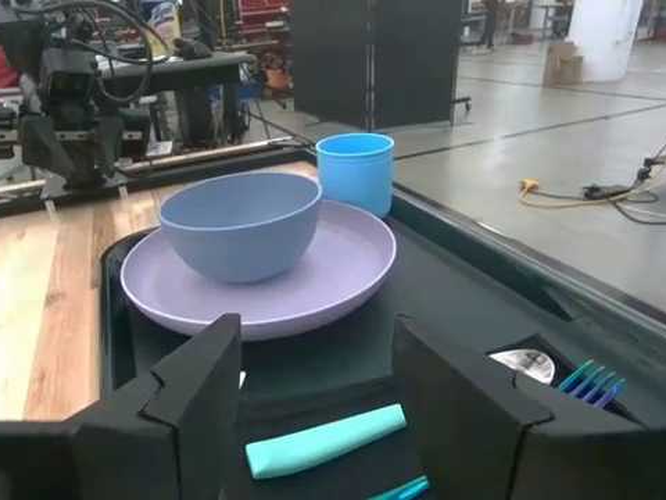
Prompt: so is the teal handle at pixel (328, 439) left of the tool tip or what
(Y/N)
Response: N

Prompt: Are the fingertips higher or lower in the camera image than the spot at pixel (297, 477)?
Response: The fingertips are higher in the camera image.

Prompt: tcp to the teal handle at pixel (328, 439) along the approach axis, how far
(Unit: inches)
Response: Estimated 4.0 inches.

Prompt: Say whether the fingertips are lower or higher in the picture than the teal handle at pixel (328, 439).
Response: In the picture, the fingertips appear higher than the teal handle at pixel (328, 439).

